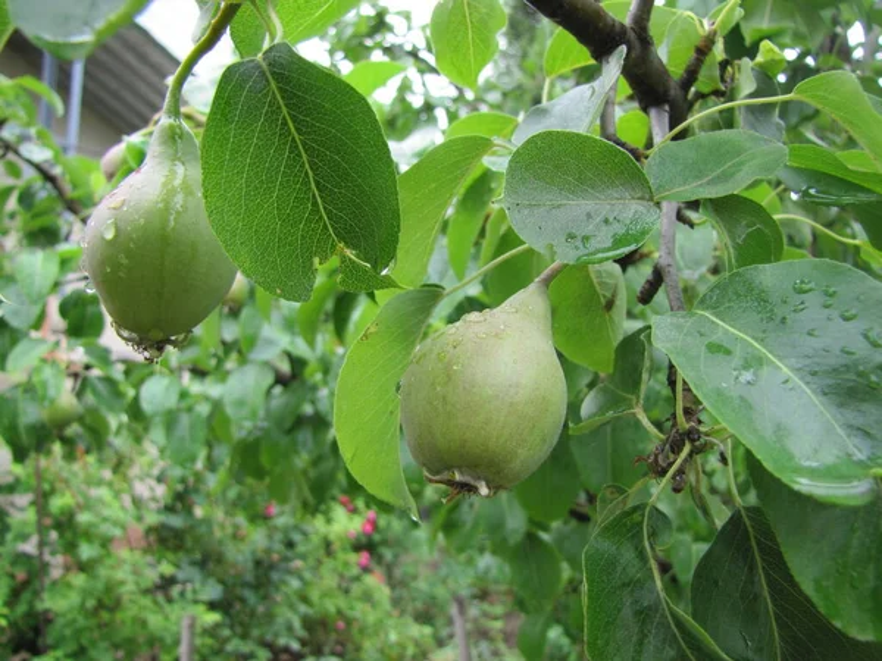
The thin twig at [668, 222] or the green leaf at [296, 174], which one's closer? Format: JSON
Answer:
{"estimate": "green leaf"}
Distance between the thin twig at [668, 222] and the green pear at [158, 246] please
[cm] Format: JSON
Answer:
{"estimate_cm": 15.9}
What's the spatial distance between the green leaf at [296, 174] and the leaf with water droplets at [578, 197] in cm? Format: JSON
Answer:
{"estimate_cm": 7.9}
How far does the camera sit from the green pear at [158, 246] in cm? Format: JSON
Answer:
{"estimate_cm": 31.8}
